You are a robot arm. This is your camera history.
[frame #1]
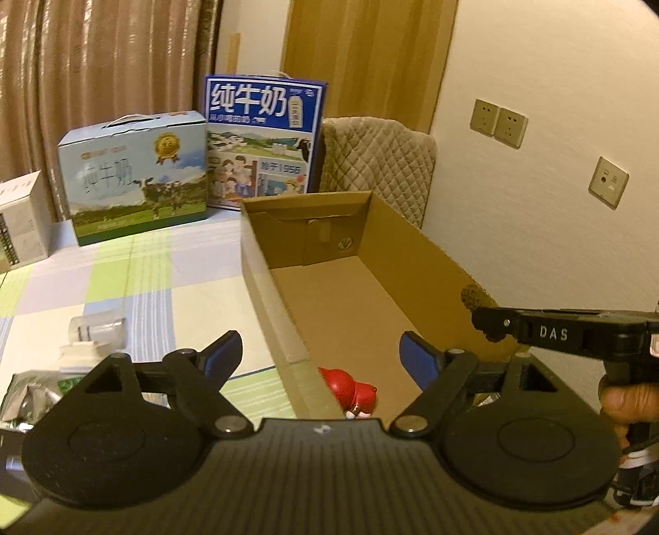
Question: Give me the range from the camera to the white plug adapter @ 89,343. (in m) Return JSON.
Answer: {"answer_m": 0.254}

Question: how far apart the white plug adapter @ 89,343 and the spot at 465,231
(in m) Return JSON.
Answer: {"answer_m": 0.901}

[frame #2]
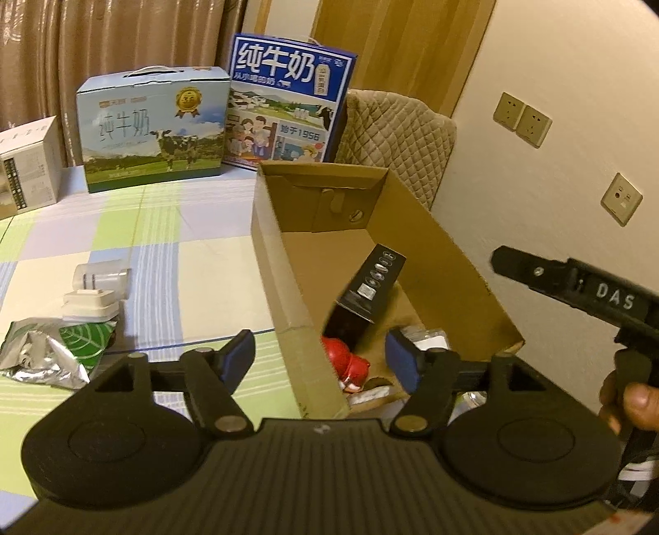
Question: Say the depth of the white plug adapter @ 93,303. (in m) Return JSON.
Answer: {"answer_m": 0.260}

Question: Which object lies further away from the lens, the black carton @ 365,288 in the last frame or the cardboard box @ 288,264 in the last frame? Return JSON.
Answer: {"answer": "black carton"}

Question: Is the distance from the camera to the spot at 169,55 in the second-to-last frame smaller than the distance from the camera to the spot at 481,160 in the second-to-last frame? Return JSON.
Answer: {"answer": false}

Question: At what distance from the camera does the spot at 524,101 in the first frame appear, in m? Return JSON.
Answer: {"answer_m": 0.569}

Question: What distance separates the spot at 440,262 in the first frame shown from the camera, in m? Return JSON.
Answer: {"answer_m": 0.365}

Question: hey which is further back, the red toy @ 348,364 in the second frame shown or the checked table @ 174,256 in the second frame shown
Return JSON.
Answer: {"answer": "checked table"}

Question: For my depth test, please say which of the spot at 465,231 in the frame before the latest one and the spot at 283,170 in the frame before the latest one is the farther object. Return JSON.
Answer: {"answer": "spot at 465,231 in the frame before the latest one"}

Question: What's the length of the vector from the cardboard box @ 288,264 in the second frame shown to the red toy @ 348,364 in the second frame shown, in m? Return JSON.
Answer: {"answer_m": 0.138}

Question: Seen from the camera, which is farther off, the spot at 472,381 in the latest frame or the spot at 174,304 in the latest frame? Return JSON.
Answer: {"answer": "spot at 174,304 in the latest frame"}

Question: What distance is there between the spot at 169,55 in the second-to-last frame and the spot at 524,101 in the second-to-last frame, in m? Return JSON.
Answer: {"answer_m": 1.283}

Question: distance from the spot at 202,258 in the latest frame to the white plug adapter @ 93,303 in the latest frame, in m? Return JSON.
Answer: {"answer_m": 0.182}

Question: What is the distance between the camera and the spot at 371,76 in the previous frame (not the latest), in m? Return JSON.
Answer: {"answer_m": 0.668}

